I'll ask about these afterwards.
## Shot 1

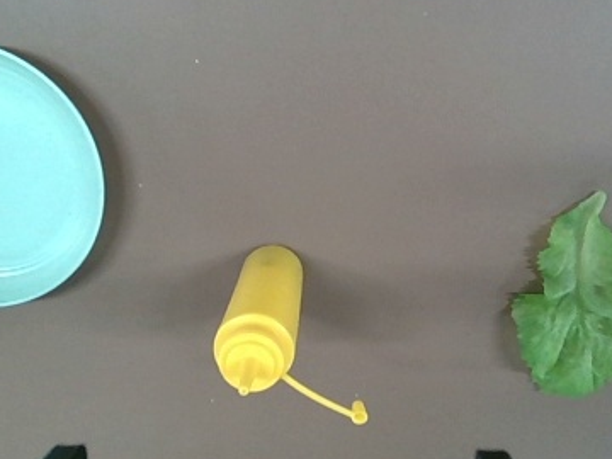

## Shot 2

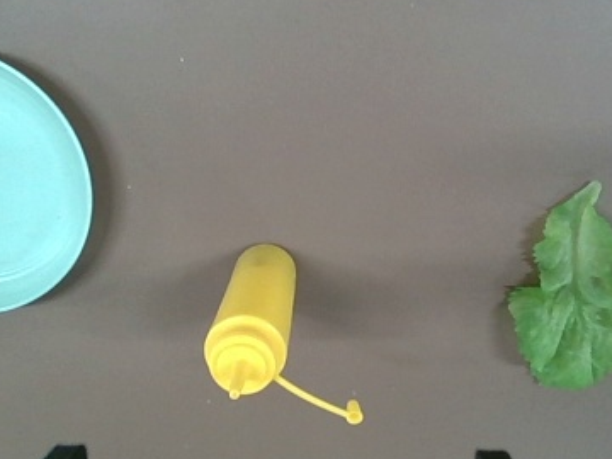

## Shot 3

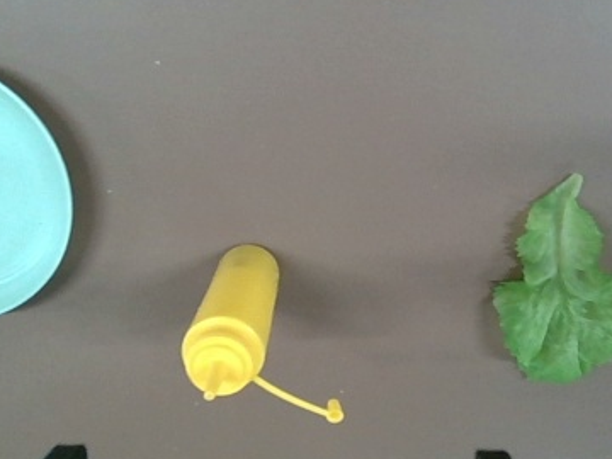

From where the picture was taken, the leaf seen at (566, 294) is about fifty-one centimetres away.
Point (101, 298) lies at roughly fifty-two centimetres from the camera.
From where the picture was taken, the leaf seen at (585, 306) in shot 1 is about fifty-one centimetres away.
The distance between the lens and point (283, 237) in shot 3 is fifty centimetres.
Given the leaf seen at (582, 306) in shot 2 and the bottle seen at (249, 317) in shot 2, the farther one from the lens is the leaf.
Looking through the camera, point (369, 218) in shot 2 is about fifty centimetres away.
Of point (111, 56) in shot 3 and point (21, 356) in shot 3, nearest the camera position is point (111, 56) in shot 3.
